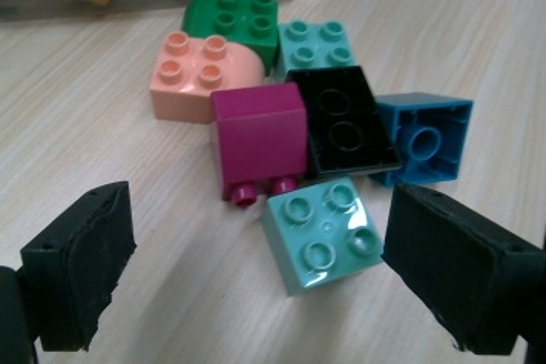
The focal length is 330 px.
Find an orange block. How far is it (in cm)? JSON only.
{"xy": [210, 65], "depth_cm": 13.3}
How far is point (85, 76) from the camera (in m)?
0.158
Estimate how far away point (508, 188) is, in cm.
14.4
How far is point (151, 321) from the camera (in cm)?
11.3
